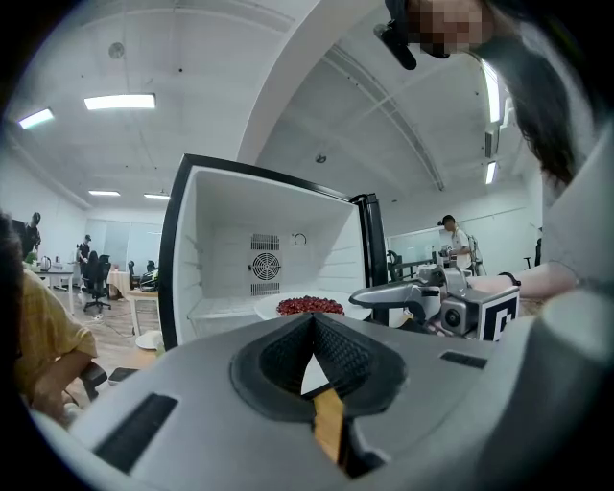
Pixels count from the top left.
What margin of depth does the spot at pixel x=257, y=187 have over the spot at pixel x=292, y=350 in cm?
17.4 centimeters
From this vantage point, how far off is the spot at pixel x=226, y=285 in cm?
35.2 centimeters
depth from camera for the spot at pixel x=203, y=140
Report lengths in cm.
202.3 centimeters
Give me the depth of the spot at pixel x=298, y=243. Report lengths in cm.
49.1 centimeters
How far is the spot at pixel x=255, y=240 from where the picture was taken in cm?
41.6 centimeters
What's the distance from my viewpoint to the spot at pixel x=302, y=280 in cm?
47.5 centimeters
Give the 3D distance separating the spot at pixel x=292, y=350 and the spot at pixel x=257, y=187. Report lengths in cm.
25.9 centimeters
